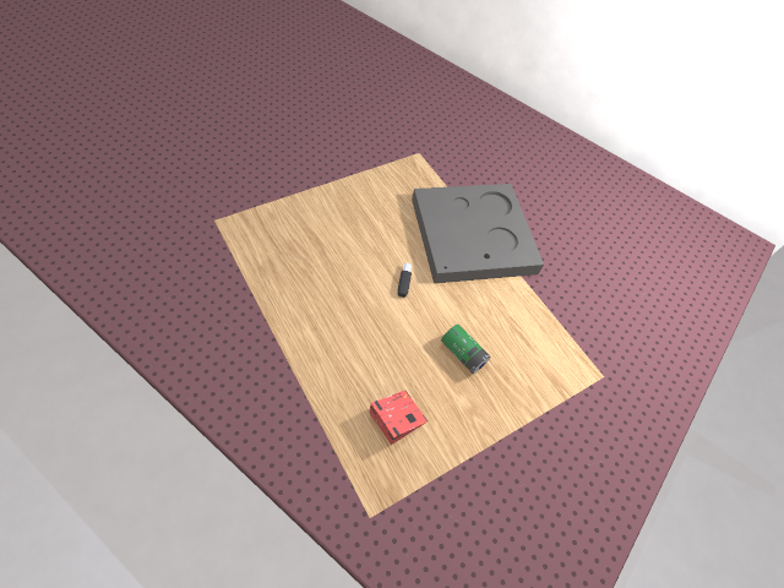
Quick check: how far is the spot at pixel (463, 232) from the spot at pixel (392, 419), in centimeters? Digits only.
32
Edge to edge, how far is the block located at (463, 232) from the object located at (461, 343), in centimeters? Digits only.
8
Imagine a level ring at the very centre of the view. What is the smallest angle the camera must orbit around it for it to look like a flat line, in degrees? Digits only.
56
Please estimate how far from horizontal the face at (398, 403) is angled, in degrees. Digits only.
28
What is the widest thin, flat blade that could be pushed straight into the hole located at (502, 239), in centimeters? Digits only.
5
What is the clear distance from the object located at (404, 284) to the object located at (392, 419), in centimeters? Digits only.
14
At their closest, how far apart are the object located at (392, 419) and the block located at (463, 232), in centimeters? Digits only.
17
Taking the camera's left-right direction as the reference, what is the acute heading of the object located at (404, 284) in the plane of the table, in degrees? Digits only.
81
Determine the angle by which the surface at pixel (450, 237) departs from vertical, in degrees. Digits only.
90
